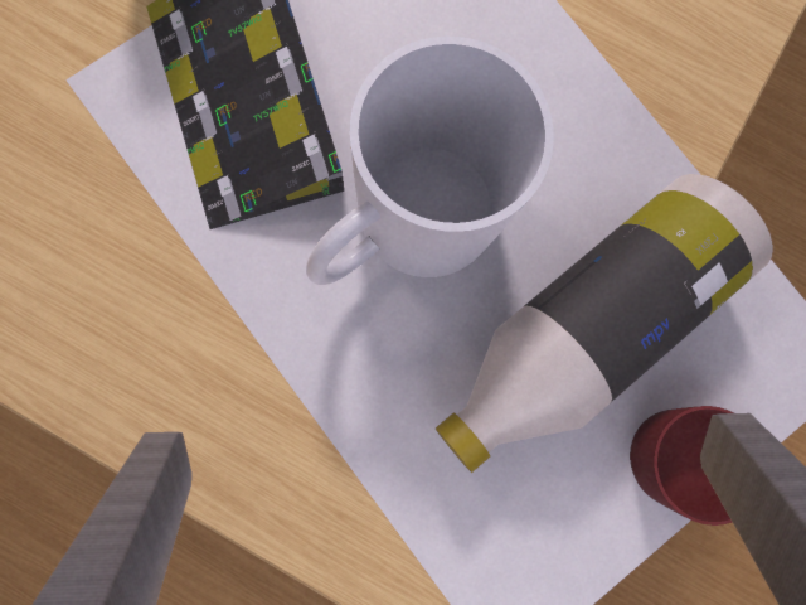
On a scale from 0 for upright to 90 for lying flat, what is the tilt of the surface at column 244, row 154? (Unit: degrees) 67°
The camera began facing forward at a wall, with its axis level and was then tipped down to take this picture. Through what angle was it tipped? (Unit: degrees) 81°
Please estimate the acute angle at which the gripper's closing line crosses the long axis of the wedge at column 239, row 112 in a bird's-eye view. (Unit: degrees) 74°
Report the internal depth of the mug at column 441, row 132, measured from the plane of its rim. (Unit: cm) 11.4 centimeters
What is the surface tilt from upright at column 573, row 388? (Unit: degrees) 71°
